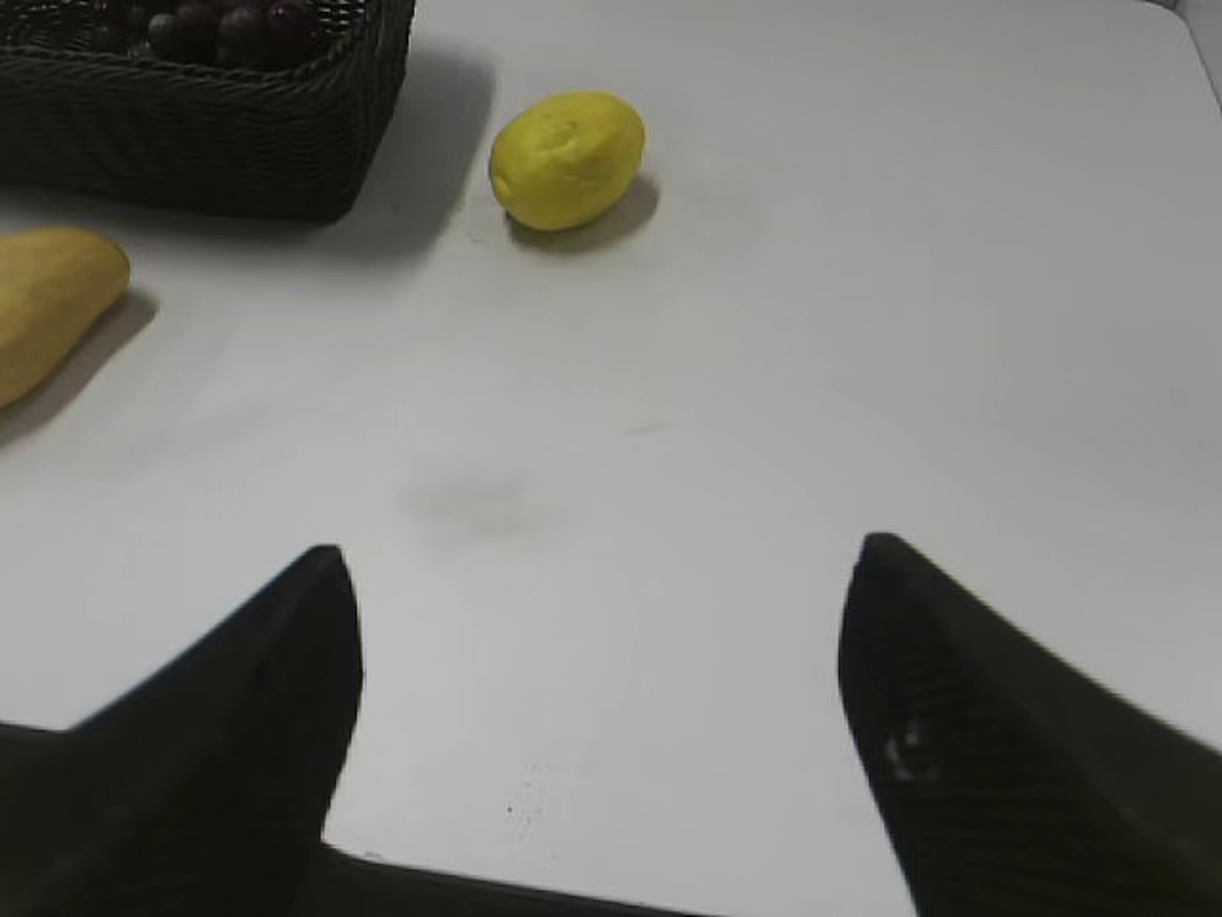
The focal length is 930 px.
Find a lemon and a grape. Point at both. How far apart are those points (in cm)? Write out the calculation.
Lemon: at (564, 159), depth ~ 43.7 cm
Grape: at (228, 33), depth ~ 48.7 cm
Gap across the image ~ 19.2 cm
Depth gap = 48.7 - 43.7 = 5.0 cm
Distance = sqrt(gap across the image**2 + depth gap**2) = sqrt(19.2**2 + 5.0**2) = 19.8 cm
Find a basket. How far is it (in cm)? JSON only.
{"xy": [210, 117], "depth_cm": 39.9}
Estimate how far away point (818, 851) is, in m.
0.303
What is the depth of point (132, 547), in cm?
36.4
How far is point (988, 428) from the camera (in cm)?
40.5
